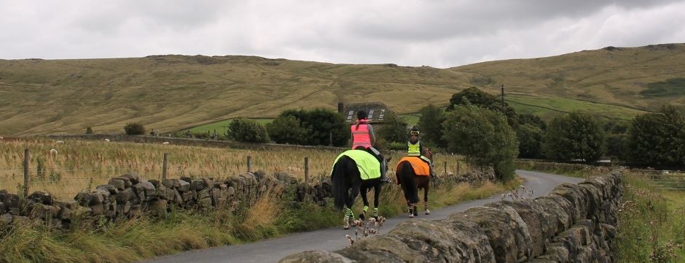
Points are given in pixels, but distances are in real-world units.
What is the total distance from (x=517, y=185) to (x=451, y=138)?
4518 mm

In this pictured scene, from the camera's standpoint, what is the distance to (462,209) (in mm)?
19223

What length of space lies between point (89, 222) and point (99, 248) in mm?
719

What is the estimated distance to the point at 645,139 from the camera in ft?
253

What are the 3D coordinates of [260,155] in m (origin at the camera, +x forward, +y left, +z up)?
(32.18, 4.13, -1.24)

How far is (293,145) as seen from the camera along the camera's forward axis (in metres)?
58.1

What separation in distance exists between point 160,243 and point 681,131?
256 feet

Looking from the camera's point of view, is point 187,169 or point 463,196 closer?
point 187,169

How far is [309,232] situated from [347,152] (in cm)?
233

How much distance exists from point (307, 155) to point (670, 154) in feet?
180

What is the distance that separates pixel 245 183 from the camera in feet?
45.4

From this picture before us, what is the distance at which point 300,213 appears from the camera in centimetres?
1465

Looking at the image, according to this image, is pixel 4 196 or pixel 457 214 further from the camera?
pixel 4 196

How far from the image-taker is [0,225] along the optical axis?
9.24 m

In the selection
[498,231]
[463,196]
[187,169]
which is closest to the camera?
[498,231]

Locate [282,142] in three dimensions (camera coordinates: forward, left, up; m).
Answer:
(77.04, 7.31, -1.38)

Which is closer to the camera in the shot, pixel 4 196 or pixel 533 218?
pixel 533 218

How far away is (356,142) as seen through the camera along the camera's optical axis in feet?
43.2

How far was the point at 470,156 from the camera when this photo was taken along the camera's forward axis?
3634 centimetres

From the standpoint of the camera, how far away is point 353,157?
12363mm

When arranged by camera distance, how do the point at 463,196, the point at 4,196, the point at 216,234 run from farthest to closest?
1. the point at 463,196
2. the point at 216,234
3. the point at 4,196

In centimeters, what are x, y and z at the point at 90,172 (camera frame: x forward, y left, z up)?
(1584, 626, -103)

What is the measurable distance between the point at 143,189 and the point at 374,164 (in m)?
4.47
